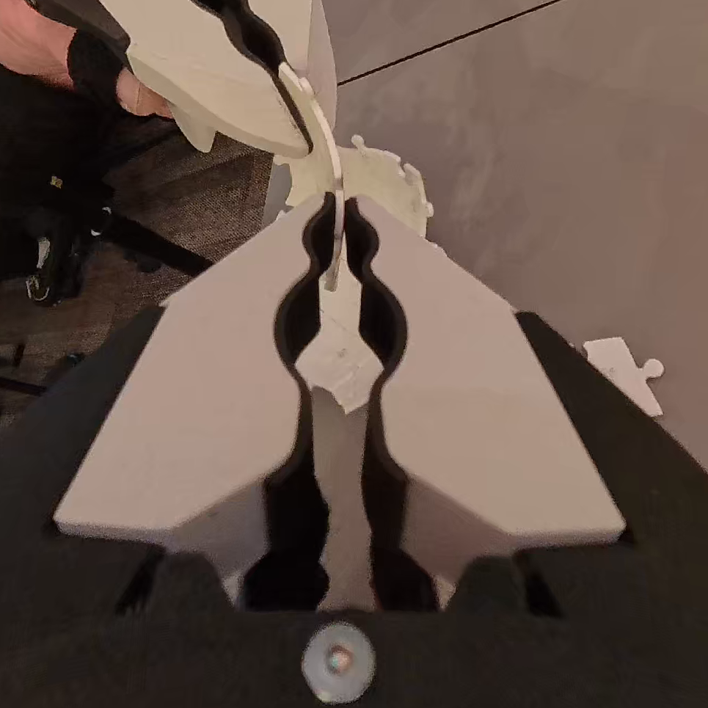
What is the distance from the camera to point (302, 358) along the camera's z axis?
27.2 cm

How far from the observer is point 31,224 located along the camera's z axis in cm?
169.1

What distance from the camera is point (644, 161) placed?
210mm

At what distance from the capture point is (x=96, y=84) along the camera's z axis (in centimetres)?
17.1

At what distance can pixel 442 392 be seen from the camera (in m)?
0.083

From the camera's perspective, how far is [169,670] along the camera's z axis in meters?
0.054

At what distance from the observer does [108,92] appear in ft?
0.567
